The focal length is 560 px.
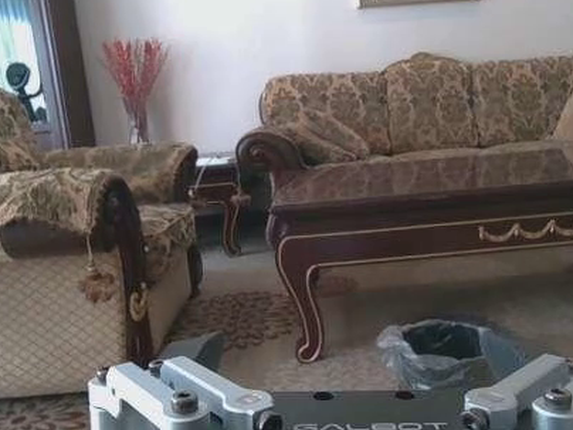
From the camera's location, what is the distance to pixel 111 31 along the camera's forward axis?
3605 mm

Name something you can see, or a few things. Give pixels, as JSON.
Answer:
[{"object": "bin", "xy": [441, 354]}]

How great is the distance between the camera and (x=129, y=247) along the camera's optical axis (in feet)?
5.136

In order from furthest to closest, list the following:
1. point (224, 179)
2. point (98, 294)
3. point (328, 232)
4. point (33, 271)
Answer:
point (224, 179) > point (328, 232) > point (33, 271) > point (98, 294)

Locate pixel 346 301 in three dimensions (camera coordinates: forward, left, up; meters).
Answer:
(2.204, -0.240, -0.342)

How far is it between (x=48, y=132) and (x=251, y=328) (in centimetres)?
200.3

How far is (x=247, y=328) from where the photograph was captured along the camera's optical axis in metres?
2.053

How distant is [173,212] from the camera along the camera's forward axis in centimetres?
203.2

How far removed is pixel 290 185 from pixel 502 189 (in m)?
0.742

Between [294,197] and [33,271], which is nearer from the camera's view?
[33,271]

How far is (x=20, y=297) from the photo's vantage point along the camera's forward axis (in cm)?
151.9

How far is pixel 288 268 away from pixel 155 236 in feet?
1.401

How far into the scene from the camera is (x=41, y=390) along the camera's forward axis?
158.4cm

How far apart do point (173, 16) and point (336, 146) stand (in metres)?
1.485

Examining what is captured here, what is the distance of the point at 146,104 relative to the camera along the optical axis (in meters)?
3.680

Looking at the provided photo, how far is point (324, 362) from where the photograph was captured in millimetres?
1724

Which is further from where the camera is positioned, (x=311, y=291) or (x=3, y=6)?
(x=3, y=6)

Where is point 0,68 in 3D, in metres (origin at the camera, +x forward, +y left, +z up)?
(3.313, 1.640, 0.841)
